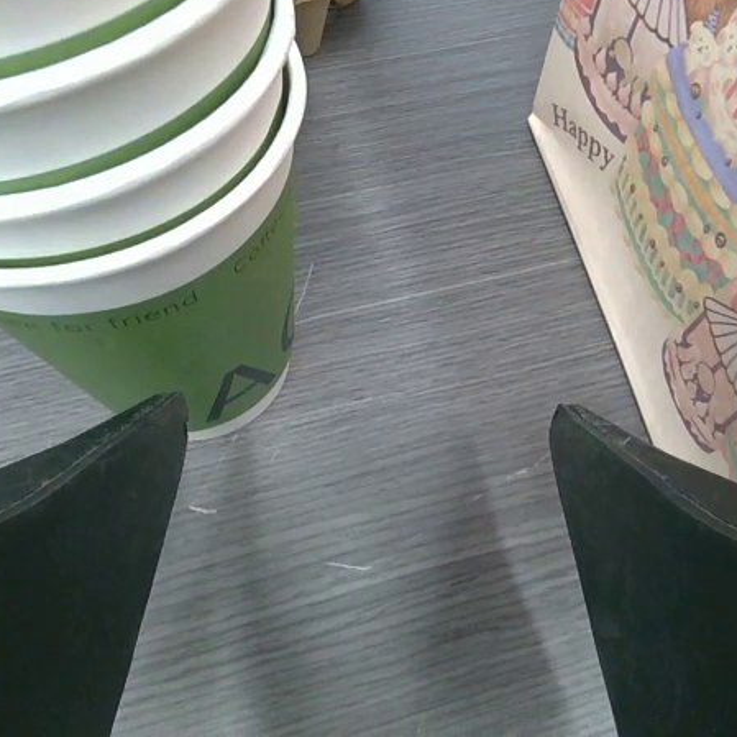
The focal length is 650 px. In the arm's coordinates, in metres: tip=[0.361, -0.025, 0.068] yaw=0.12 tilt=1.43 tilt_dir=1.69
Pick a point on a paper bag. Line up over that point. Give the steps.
Paper bag: at (714, 120)
Where the gripper would land: (369, 496)
Gap right in the picture ~ 0.088 m
Gap up in the picture ~ 0.069 m
Picture right, in the arm's axes = (cos(yaw), sin(yaw)) = (cos(0.12), sin(0.12)) = (0.993, 0.120)
Picture up, in the arm's axes = (-sin(yaw), cos(yaw)) = (-0.120, 0.993)
Move = gap right * picture right + gap up * picture up = 0.088 * (0.993, 0.120) + 0.069 * (-0.120, 0.993) = (0.079, 0.079) m
Goal = tip + move = (0.361, -0.025) + (0.079, 0.079) = (0.440, 0.054) m
Length of the move = sqrt(0.079**2 + 0.079**2) = 0.112 m
Lined up before moving (within 0.02 m)? 0.112 >= 0.02, so no
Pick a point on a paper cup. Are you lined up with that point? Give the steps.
Paper cup: at (186, 311)
Where the gripper would land: (369, 496)
Gap right in the picture ~ -0.034 m
Gap up in the picture ~ 0.009 m
Picture right, in the arm's axes = (cos(yaw), sin(yaw)) = (cos(0.12), sin(0.12)) = (0.993, 0.120)
Picture up, in the arm's axes = (-sin(yaw), cos(yaw)) = (-0.120, 0.993)
Move = gap right * picture right + gap up * picture up = -0.034 * (0.993, 0.120) + 0.009 * (-0.120, 0.993) = (-0.035, 0.005) m
Goal = tip + move = (0.361, -0.025) + (-0.035, 0.005) = (0.326, -0.020) m
Length of the move = sqrt((-0.035)**2 + 0.005**2) = 0.035 m
Lined up (within 0.02 m)? 0.035 >= 0.02, so no
